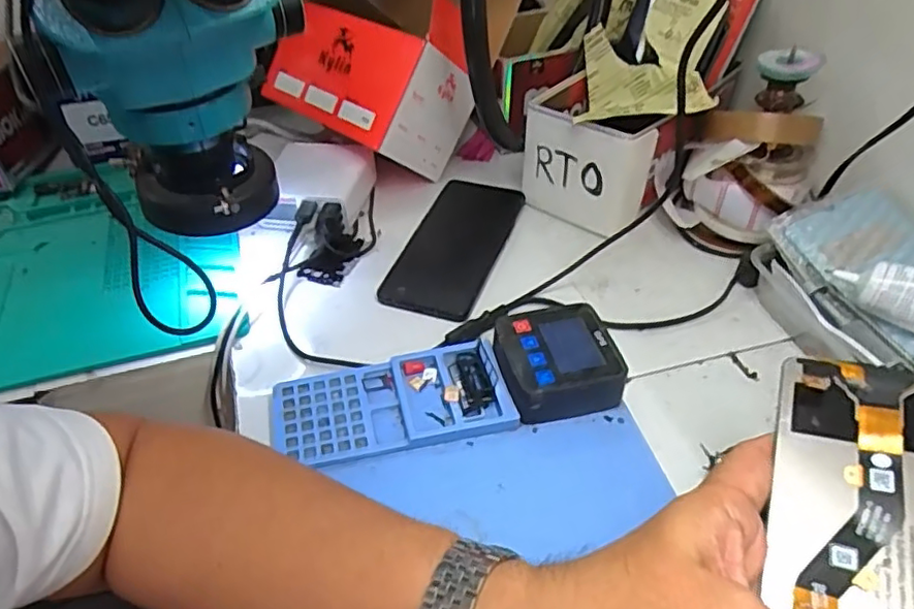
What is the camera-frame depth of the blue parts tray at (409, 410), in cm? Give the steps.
Edges: (270, 429), (504, 382)
True size parallel to the image plane: about 15.1 cm
Size in pixels = sqrt((504 - 270)^2 + (429 - 382)^2) = 239 px
Focal length: about 630 px
Depth = focal length * true size / size in pixels = 630 * 15.1 / 239 = 39.8 cm
